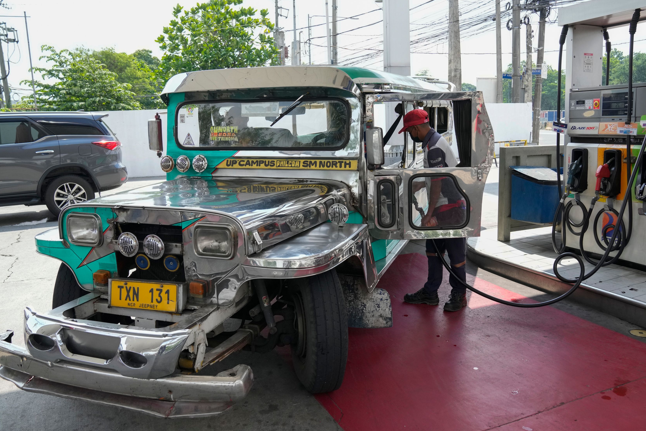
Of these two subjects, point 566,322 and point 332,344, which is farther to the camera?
point 566,322

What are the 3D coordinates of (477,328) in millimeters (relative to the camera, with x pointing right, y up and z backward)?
(1289, -941, -4183)

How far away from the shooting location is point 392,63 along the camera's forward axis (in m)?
10.6

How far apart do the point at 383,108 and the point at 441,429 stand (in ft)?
40.8

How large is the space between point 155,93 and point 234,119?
3996 cm

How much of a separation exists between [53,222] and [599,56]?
351 inches

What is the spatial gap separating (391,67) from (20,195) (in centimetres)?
735

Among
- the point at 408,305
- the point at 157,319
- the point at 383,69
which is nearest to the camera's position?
the point at 157,319

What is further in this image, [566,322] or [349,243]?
[566,322]

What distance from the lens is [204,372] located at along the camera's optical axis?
3.44m

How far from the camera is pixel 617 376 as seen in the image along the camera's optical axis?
3304 mm

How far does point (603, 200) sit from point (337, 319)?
3.61 m

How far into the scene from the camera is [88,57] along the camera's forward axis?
22801mm

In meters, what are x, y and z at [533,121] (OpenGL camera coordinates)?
(8.14, 3.64, -19.27)

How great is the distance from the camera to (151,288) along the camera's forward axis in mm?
2812

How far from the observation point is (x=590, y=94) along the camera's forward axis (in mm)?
5231

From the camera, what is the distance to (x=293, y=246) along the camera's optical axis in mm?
2851

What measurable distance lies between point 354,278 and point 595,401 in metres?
1.71

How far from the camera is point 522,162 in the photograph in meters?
6.34

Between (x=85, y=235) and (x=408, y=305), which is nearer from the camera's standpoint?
(x=85, y=235)

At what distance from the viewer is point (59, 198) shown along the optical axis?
907cm

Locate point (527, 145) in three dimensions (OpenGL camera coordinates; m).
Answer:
(2.87, 0.98, -7.01)

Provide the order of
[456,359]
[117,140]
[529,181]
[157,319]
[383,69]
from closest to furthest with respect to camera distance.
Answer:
[157,319] < [456,359] < [529,181] < [117,140] < [383,69]
